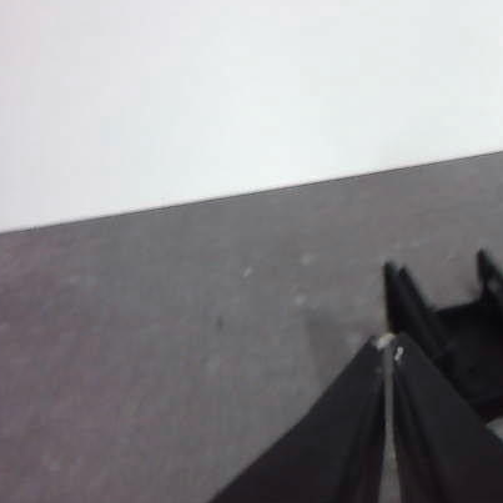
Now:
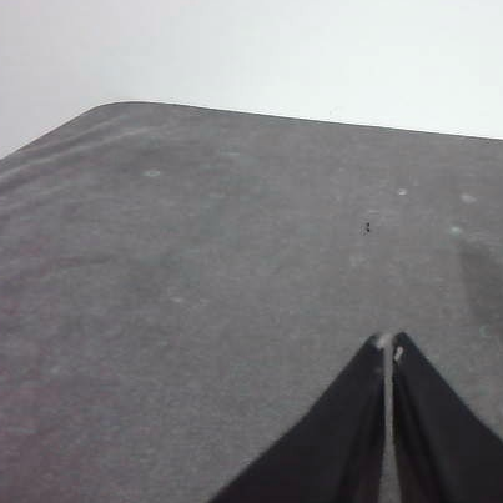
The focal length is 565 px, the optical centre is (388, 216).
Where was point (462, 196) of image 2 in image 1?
[302, 259]
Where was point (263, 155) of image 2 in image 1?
[106, 269]
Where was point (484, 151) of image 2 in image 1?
[318, 198]
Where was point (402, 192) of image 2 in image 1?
[247, 272]
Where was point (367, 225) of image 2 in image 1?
[218, 321]
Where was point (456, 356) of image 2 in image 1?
hidden
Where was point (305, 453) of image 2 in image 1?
on the gripper
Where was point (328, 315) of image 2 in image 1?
[196, 434]
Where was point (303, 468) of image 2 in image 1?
on the gripper
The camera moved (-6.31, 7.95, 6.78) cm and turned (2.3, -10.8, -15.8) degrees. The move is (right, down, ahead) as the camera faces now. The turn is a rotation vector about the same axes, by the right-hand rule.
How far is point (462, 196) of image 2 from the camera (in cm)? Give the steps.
In image 1: (302, 259)
Lens distortion: small
Corrected for the turn = (302, 259) rotated by (-2.3, 10.8, 15.8) degrees = (396, 271)
Disparity in y = 271 − 196 = 75 px
Pixels from centre = 271 − 216 = 55 px
Depth = (focal length × move down − pixels from centre × move ahead) ÷ disparity = (565 × 7.95 − 55 × 6.78) ÷ 75 = (4491.75 − 372.9) ÷ 75 = 4118.85 ÷ 75 = 54.9 cm
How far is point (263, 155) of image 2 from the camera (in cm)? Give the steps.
In image 1: (106, 269)
Lens distortion: small
Corrected for the turn = (106, 269) rotated by (-2.3, 10.8, 15.8) degrees = (221, 228)
Disparity in y = 228 − 155 = 73 px
Pixels from centre = 228 − 216 = 12 px
Depth = (focal length × move down − pixels from centre × move ahead) ÷ disparity = (565 × 7.95 − 12 × 6.78) ÷ 73 = (4491.75 − 81.36) ÷ 73 = 4410.39 ÷ 73 = 60.4 cm
